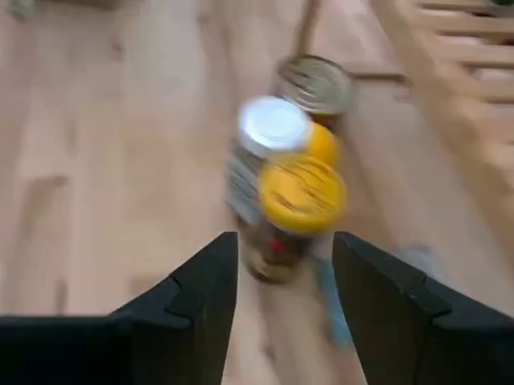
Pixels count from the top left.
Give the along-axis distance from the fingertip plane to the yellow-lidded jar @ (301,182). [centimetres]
I'd say 9.3 cm.

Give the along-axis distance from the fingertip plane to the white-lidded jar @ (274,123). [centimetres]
I'd say 12.9 cm.

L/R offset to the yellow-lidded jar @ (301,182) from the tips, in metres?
It comes to 0.016 m right.

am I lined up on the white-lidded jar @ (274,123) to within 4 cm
yes

